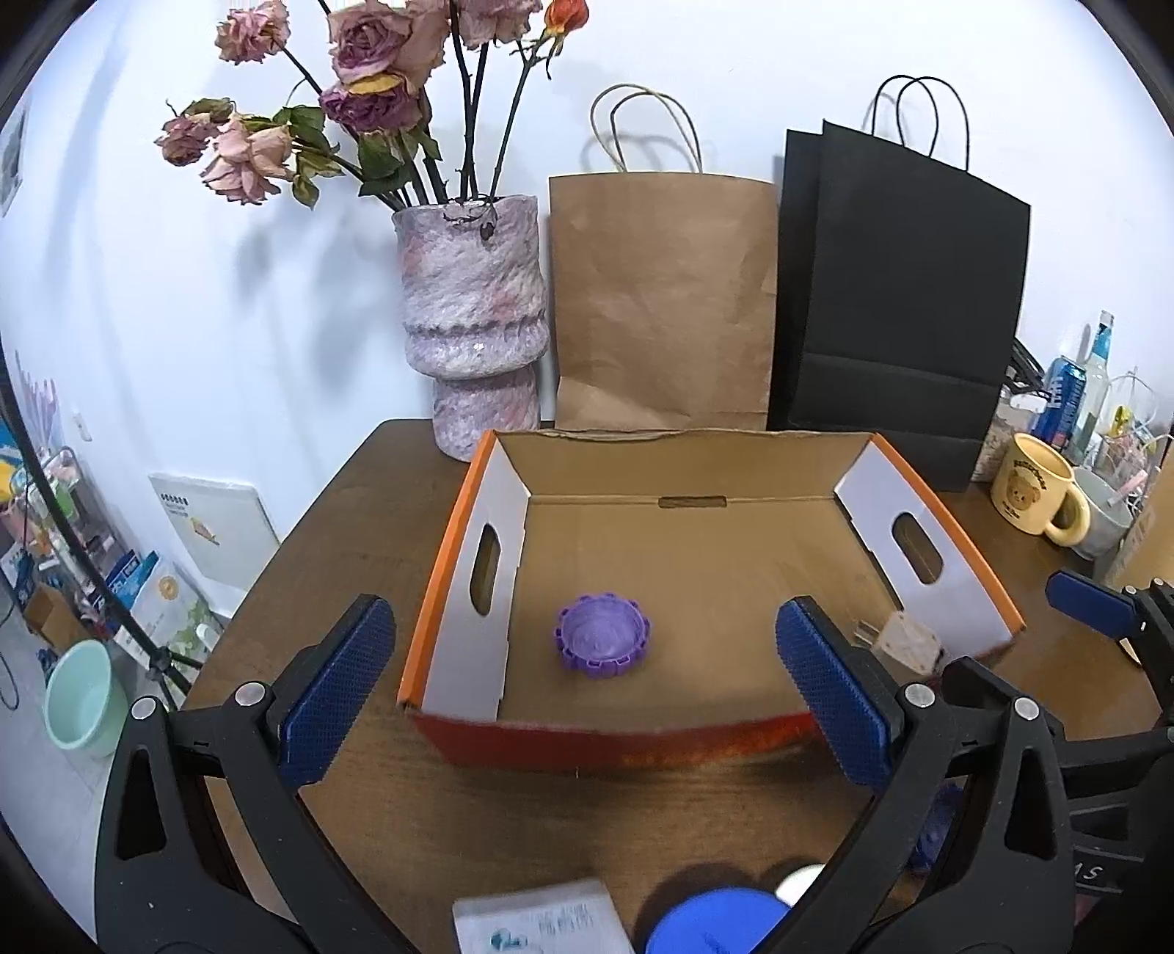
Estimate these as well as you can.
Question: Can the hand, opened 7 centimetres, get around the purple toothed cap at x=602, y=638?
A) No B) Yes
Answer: B) Yes

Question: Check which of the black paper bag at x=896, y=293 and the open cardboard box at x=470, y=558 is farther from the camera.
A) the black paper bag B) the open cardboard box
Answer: A) the black paper bag

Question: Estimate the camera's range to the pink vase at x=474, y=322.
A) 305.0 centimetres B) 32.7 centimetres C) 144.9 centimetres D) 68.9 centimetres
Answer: B) 32.7 centimetres

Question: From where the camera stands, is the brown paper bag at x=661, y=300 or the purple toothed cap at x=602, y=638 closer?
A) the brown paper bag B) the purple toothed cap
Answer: B) the purple toothed cap

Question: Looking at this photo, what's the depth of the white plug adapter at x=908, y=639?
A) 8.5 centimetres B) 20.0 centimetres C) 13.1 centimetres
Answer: B) 20.0 centimetres

